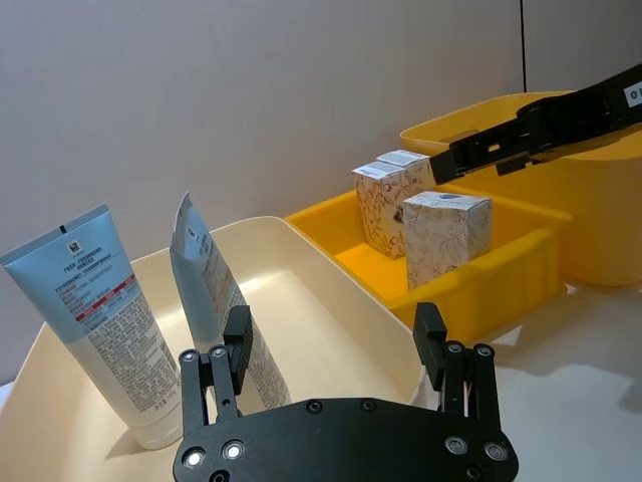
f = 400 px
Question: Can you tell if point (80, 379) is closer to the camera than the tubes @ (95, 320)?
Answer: nope

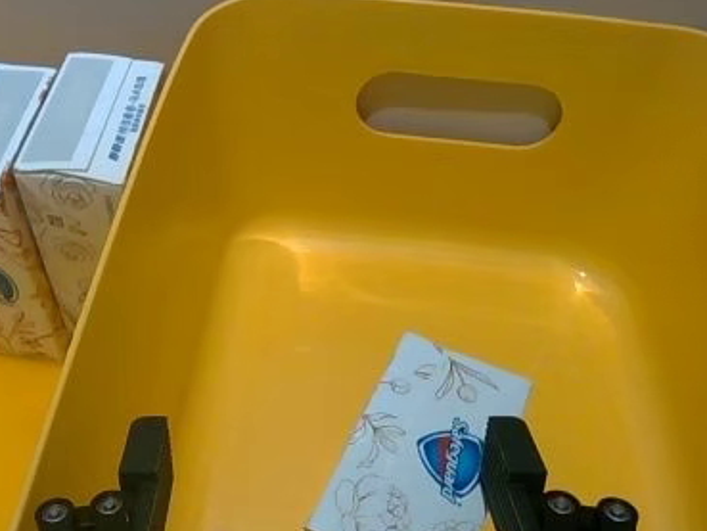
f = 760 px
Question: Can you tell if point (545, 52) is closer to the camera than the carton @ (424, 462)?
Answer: nope

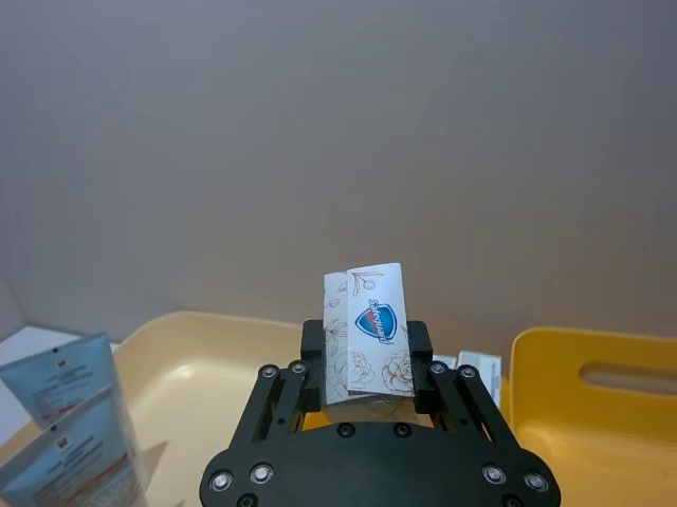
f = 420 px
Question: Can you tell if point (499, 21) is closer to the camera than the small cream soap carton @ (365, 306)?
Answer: nope

